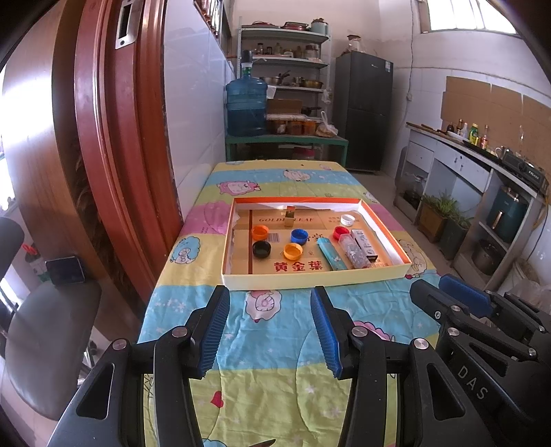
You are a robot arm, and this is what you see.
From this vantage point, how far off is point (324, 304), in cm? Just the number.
9.5
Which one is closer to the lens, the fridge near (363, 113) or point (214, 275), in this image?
point (214, 275)
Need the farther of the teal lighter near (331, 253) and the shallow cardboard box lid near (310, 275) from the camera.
teal lighter
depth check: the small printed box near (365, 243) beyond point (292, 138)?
nope
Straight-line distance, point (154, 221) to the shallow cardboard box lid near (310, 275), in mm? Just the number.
276
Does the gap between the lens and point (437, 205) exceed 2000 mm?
nope
